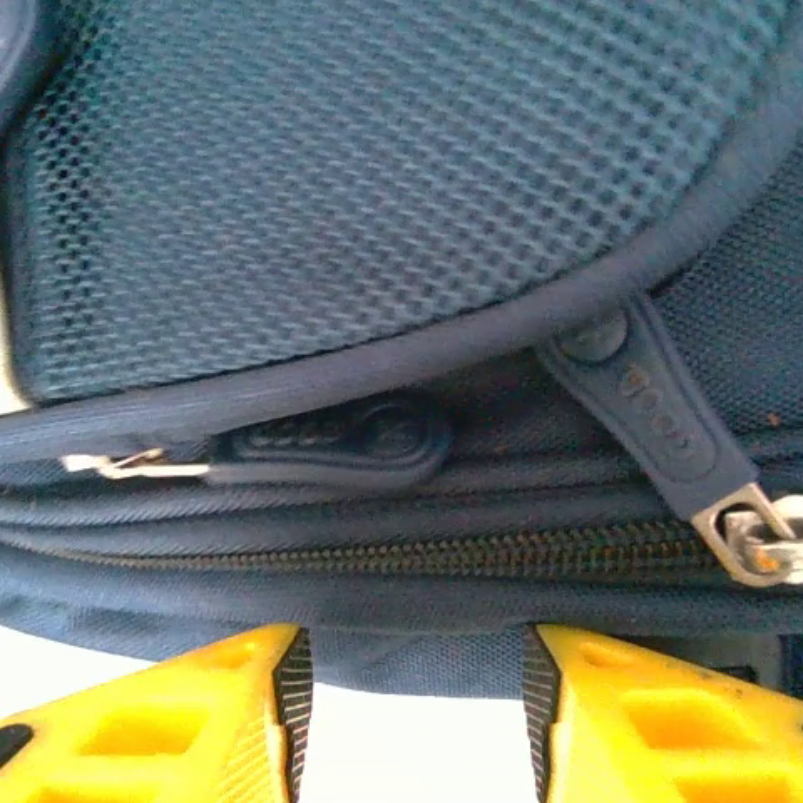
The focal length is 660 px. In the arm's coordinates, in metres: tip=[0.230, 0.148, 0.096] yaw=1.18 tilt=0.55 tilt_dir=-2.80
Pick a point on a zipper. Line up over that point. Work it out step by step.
Zipper: pixel (666, 551)
Where the gripper would land: (436, 639)
Gap right in the picture ≈ 0.032 m
Gap up in the picture ≈ 0.017 m
Picture right, in the arm's axes = (cos(yaw), sin(yaw)) = (cos(1.18), sin(1.18)) = (0.381, 0.925)
Picture up, in the arm's axes = (-sin(yaw), cos(yaw)) = (-0.925, 0.381)
Move = gap right × picture right + gap up × picture up = 0.032 × (0.381, 0.925) + 0.017 × (-0.925, 0.381) = (-0.004, 0.036) m
Target = tip + move = (0.230, 0.148) + (-0.004, 0.036) = (0.226, 0.184) m
Length of the move = √((-0.004)² + 0.036²) = 0.036 m
Lined up before the move (within 0.02 m)? 0.036 ≥ 0.02, so no
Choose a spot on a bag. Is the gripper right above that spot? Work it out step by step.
Bag: pixel (275, 327)
Where the gripper would land: (436, 639)
Gap right in the picture ≈ -0.008 m
Gap up in the picture ≈ 0.044 m
Picture right, in the arm's axes = (cos(yaw), sin(yaw)) = (cos(1.18), sin(1.18)) = (0.381, 0.925)
Picture up, in the arm's axes = (-sin(yaw), cos(yaw)) = (-0.925, 0.381)
Move = gap right × picture right + gap up × picture up = -0.008 × (0.381, 0.925) + 0.044 × (-0.925, 0.381) = (-0.044, 0.009) m
Target = tip + move = (0.230, 0.148) + (-0.044, 0.009) = (0.186, 0.157) m
Length of the move = √((-0.044)² + 0.009²) = 0.045 m
Lined up (within 0.02 m)? 0.045 ≥ 0.02, so no
